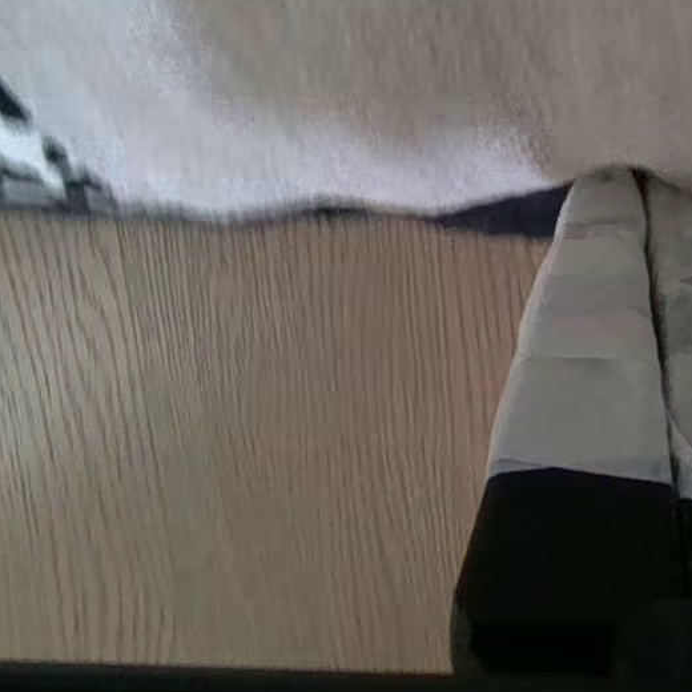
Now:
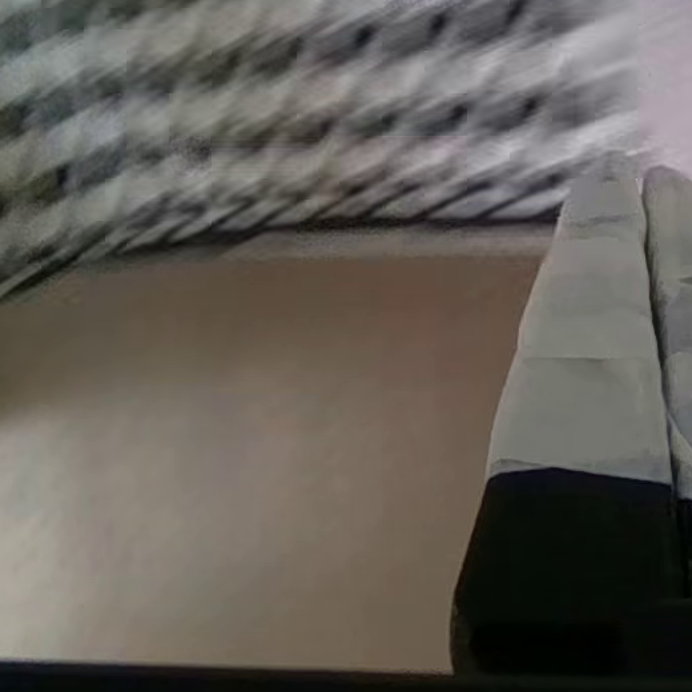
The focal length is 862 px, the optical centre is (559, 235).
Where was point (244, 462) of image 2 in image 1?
out of view
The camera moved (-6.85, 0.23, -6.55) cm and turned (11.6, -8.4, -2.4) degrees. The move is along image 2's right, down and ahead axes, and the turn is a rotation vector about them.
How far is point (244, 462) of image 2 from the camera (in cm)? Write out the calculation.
Same point in image 1: out of view, so can't triangulate
Estimated depth ≈ 45.5 cm
